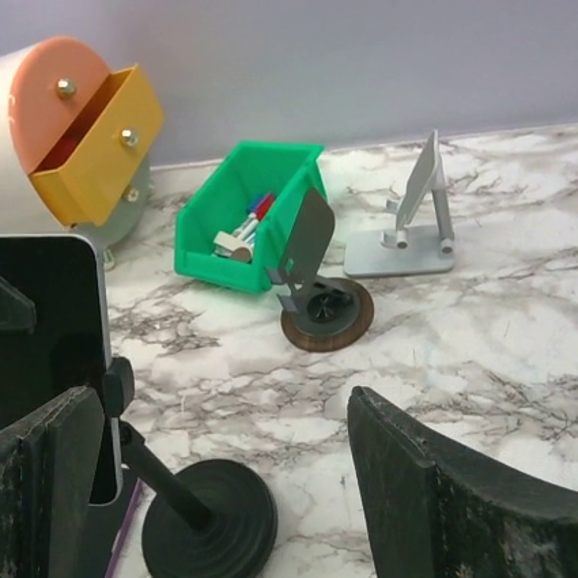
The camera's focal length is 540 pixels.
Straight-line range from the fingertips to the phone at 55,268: 14 cm.
